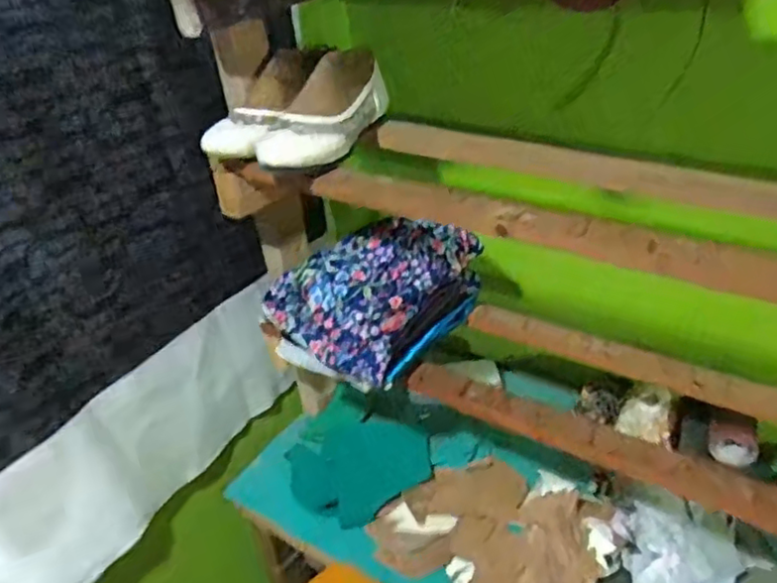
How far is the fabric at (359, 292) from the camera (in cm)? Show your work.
Edge pixels: (316, 362), (466, 231)
Physical span across the view ≈ 25.6 cm
Span in the image = √((466 - 316)² + (362 - 231)²) = 199 px
Focal length ≈ 650 px
Depth = focal length · physical span / span in the image = 650 · 25.6 / 199 = 83.6 cm
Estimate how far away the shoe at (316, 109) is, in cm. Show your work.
Edge pixels: (365, 48), (271, 168)
Physical span across the view ≈ 17.0 cm
Span in the image = √((365 - 271)² + (168 - 48)²) = 152 px
Depth = focal length · physical span / span in the image = 650 · 17.0 / 152 = 72.7 cm
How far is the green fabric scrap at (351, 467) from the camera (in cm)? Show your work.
Edge pixels: (290, 471), (432, 471)
Physical span across the view ≈ 21.7 cm
Span in the image = 432 - 290 = 142 px
Depth = focal length · physical span / span in the image = 650 · 21.7 / 142 = 99.3 cm
